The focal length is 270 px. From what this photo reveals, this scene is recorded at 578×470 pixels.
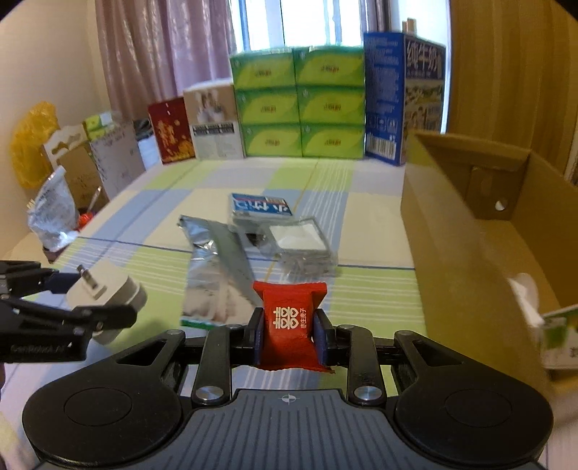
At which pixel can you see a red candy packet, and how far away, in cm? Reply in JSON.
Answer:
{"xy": [289, 323], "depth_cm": 12.7}

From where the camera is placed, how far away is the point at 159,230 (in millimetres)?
399

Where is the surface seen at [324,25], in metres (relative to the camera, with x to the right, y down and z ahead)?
(0.392, -2.421, 2.151)

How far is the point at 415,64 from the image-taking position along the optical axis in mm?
388

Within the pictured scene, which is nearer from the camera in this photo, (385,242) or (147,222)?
(385,242)

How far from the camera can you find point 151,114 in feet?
1.726

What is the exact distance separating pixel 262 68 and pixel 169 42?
1255mm

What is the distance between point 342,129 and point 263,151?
18.1 centimetres

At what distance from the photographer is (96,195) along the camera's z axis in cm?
95.1

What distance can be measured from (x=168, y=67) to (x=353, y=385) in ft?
5.719

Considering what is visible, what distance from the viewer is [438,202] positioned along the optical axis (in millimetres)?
203

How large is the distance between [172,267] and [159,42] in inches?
61.41

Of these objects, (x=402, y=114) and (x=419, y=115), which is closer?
(x=402, y=114)

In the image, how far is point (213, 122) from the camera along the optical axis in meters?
0.541

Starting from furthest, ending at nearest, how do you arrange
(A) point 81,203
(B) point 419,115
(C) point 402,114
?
1. (A) point 81,203
2. (B) point 419,115
3. (C) point 402,114

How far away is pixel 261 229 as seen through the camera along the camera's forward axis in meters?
0.326

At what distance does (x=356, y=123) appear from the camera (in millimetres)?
482

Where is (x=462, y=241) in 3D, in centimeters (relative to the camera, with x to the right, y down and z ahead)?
(11.6, -0.6, 15.4)
